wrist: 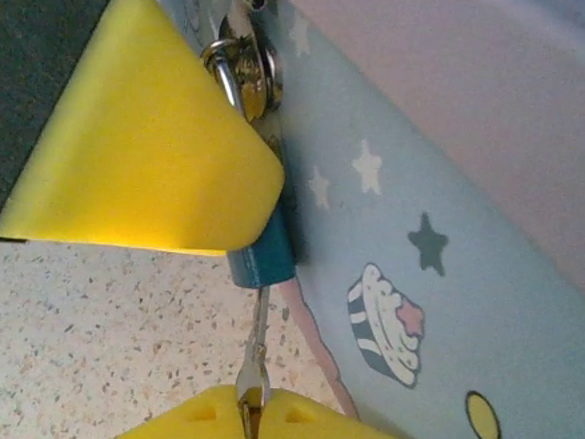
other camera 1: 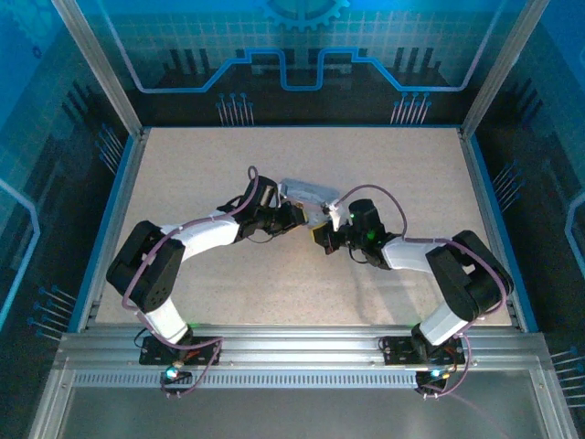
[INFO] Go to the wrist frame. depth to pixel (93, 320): 20.9 centimetres
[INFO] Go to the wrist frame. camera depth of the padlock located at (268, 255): 8.5 centimetres
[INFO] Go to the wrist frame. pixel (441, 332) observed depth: 6.3 centimetres
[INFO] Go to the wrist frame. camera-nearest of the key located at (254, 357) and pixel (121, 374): the key located at (254, 357)
